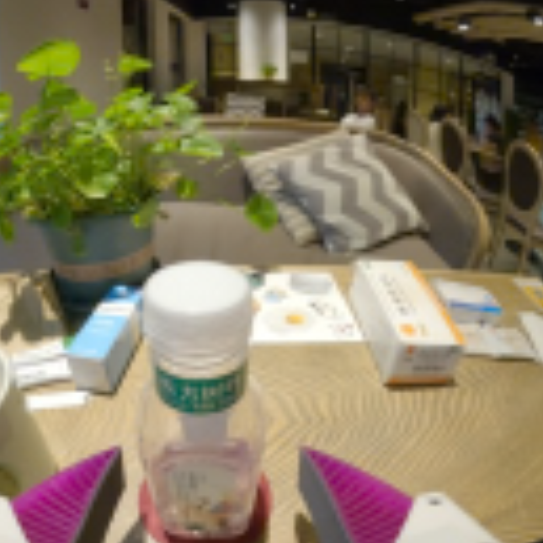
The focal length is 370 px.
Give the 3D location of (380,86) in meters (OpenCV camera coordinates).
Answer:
(1.942, -3.129, 5.429)

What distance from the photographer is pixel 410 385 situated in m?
0.322

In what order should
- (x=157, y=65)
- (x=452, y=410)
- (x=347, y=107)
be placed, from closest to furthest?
(x=452, y=410) < (x=157, y=65) < (x=347, y=107)

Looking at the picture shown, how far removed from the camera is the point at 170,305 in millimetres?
115

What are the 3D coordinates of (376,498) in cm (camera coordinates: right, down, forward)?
(3.8, 7.2, 10.1)

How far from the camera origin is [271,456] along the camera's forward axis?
24.3cm

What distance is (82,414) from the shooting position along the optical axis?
25.4 centimetres

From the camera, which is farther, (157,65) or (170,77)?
(170,77)

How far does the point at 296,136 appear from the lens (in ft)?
4.360

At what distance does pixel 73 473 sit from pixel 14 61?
1944 mm

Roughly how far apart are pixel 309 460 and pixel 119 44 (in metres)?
3.637

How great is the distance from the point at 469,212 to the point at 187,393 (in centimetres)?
114.9

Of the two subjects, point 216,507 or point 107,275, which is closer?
point 216,507

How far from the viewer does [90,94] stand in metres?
2.236

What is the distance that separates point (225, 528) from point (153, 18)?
15.877 ft

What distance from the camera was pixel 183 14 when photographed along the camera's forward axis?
452.2 centimetres

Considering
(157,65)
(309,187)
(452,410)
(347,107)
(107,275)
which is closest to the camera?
(452,410)

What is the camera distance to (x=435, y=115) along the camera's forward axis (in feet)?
11.250

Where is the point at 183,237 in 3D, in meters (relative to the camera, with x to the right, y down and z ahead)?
(-0.262, -0.105, 1.084)

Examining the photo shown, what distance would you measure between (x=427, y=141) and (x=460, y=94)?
10.927 ft

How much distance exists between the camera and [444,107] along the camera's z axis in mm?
3373

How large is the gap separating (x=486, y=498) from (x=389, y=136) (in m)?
1.382

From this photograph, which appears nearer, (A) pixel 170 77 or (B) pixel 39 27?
(B) pixel 39 27
